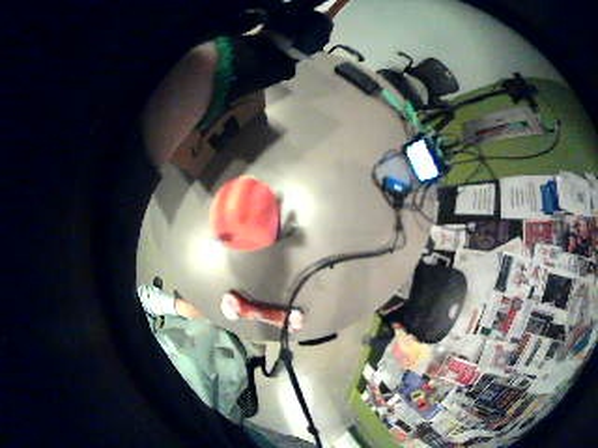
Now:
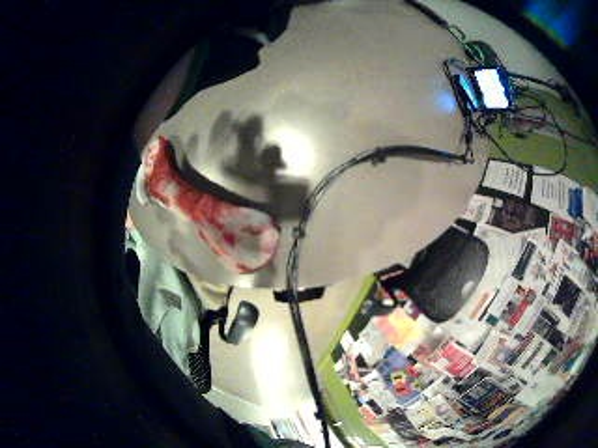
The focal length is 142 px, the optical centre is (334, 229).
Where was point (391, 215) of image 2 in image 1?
[347, 301]
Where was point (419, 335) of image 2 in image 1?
[427, 355]
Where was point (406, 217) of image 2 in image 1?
[357, 298]
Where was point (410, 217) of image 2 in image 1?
[360, 297]
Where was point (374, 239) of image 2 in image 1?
[341, 313]
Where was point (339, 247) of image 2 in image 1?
[323, 320]
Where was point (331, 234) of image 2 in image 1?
[318, 316]
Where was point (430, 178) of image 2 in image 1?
[370, 273]
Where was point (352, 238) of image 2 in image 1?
[328, 315]
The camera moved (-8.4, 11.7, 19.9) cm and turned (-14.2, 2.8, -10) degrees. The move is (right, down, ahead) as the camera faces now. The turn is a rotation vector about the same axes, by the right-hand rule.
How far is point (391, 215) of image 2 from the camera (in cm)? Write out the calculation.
Match in image 1: (347, 301)
Lens distortion: too large to triangulate
Depth by eye ≈ 17.5 cm
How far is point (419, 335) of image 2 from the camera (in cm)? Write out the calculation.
Match in image 1: (427, 355)
Lens distortion: too large to triangulate
Depth by eye ≈ 68.4 cm
